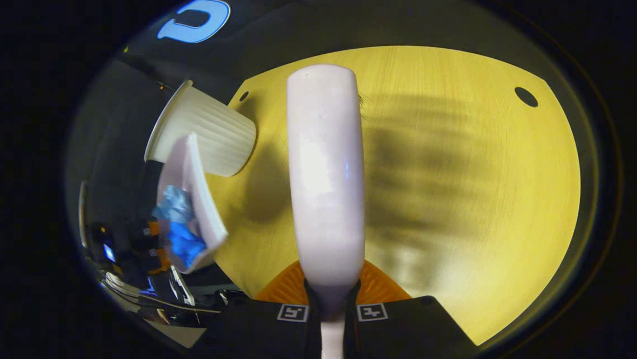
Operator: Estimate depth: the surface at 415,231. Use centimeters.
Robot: The depth is 20 cm.
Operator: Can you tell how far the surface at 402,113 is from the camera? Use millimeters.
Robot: About 242 mm.
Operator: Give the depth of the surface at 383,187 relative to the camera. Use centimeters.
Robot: Depth: 24 cm.
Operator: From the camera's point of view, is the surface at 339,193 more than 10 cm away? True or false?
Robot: false
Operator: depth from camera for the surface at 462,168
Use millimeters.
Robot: 180 mm or so.
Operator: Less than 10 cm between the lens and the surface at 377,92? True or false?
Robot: false
